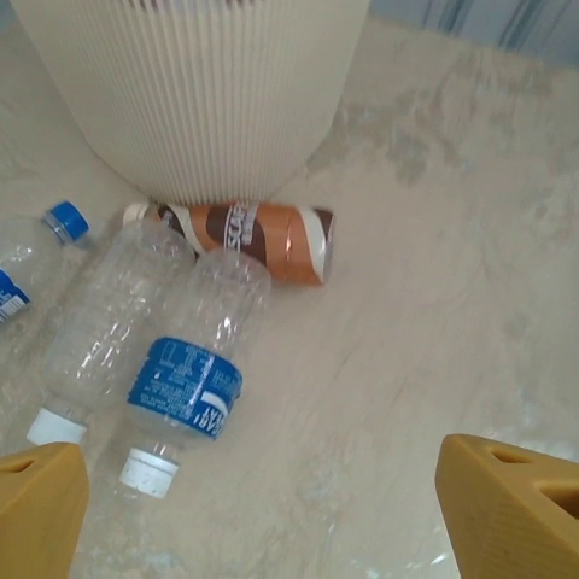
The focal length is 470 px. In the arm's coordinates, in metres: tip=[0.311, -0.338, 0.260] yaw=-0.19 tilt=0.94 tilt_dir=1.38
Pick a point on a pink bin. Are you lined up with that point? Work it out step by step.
Pink bin: pixel (199, 98)
Where the gripper would land if lowered vertically: (255, 508)
Gap right in the image ≈ -0.033 m
Gap up in the image ≈ 0.207 m
Image right, in the arm's axes = (cos(yaw), sin(yaw)) = (cos(-0.19), sin(-0.19)) = (0.982, -0.189)
Image up, in the arm's axes = (-sin(yaw), cos(yaw)) = (0.189, 0.982)
Move = gap right × image right + gap up × image up = -0.033 × (0.982, -0.189) + 0.207 × (0.189, 0.982) = (0.007, 0.210) m
New position = tip + move = (0.311, -0.338) + (0.007, 0.210) = (0.318, -0.128) m
Distance to move = √(0.007² + 0.210²) = 0.210 m
Lined up (within 0.02 m)? 0.210 ≥ 0.02, so no
